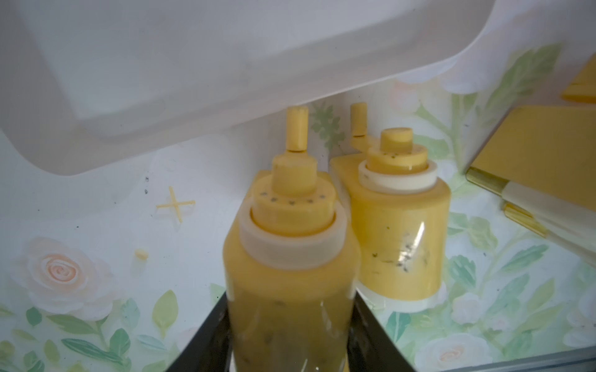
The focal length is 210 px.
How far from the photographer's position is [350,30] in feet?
0.448

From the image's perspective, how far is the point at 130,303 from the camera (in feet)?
0.709

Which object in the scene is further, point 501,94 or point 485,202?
point 485,202

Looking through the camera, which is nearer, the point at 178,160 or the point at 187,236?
the point at 178,160

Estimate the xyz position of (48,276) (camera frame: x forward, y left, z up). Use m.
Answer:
(0.204, 0.239, -0.088)

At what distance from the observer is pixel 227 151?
164 mm

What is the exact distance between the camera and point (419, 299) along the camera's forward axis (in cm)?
10.0

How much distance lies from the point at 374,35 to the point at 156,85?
0.500ft

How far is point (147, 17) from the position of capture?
0.133m

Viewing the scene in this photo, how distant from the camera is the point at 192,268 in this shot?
0.661 feet

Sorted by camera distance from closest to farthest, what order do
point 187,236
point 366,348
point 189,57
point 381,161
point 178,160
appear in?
point 366,348 → point 381,161 → point 189,57 → point 178,160 → point 187,236

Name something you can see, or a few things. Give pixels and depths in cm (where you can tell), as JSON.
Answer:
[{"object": "yellow pencil sharpener", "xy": [290, 251]}, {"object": "thin crank", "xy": [296, 132]}, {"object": "white storage tray", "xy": [129, 96], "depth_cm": 14.9}]

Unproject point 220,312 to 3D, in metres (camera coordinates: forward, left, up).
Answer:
(0.074, 0.025, -0.044)

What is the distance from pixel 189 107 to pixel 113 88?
5.3 cm

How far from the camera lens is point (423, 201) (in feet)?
0.291

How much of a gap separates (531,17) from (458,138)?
0.078m

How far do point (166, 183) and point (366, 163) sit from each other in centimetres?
15.7

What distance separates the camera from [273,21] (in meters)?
0.135
